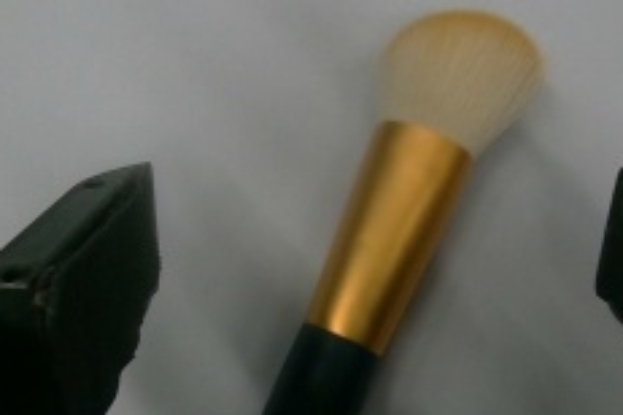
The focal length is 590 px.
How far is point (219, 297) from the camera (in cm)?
12.9
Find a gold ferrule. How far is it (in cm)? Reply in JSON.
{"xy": [413, 168], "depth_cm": 12.1}
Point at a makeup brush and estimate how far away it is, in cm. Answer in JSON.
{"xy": [462, 71], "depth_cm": 12.3}
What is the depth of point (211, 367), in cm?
12.4
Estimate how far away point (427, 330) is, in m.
0.127
